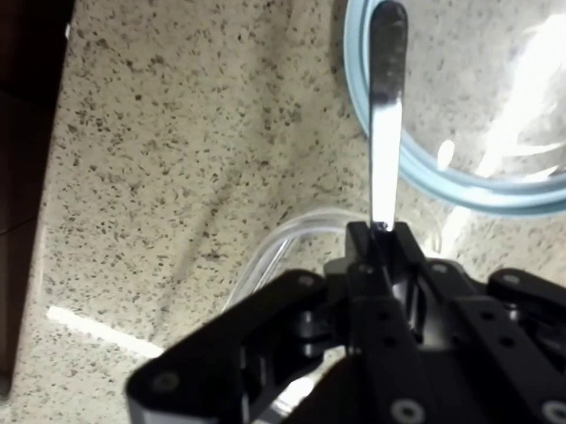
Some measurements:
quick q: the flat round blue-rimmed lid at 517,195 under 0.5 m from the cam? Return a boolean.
true
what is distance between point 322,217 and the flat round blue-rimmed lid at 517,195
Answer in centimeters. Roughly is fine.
Around 11 cm, point to point.
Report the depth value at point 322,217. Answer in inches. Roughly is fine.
Roughly 10 in.
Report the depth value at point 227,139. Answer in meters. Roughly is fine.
Approximately 0.26 m.
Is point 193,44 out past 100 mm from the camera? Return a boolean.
true
